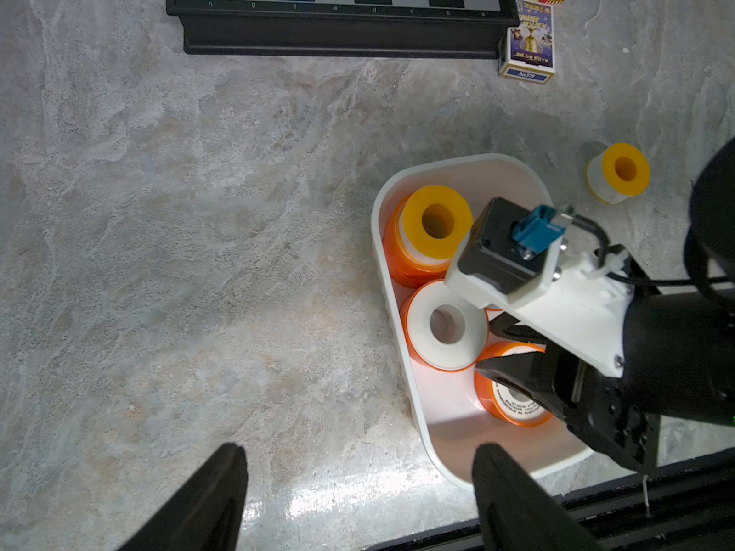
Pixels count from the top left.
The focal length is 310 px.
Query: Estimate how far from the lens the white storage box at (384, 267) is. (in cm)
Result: 24.7cm
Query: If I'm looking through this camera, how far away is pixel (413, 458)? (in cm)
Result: 28.1cm
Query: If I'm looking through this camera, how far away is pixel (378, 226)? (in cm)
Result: 25.0cm
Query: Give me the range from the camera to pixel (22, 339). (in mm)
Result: 257mm
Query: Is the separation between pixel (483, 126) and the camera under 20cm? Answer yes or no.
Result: no
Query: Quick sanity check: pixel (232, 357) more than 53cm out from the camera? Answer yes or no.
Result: no
